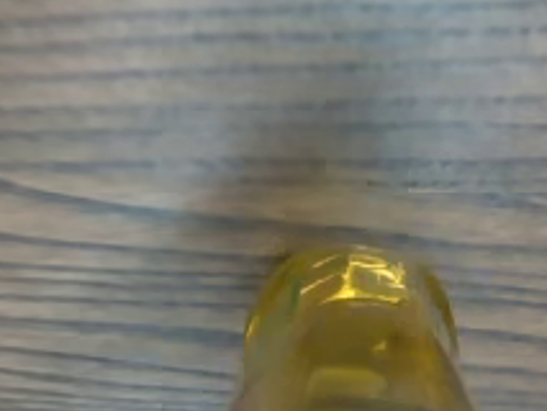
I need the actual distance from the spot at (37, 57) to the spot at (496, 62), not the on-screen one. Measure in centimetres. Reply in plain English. The estimated distance from the spot at (496, 62) to the spot at (37, 57) is 11.4 cm.
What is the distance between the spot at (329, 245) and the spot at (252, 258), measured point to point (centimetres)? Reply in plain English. distance from the spot at (329, 245) to the spot at (252, 258) is roughly 2.0 cm
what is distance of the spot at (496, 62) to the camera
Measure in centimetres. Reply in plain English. In camera coordinates, the spot at (496, 62) has a depth of 20.9 cm.
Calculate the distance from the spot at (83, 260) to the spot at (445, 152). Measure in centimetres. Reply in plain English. Measured point to point, the spot at (83, 260) and the spot at (445, 152) are 9.7 cm apart.
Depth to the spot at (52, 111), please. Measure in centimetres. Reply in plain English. From where the picture was taken, the spot at (52, 111) is about 21.3 cm away.
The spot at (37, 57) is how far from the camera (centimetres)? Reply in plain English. The spot at (37, 57) has a depth from the camera of 21.2 cm.
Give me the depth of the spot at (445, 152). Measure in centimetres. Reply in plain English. The distance between the lens and the spot at (445, 152) is 21.2 cm.
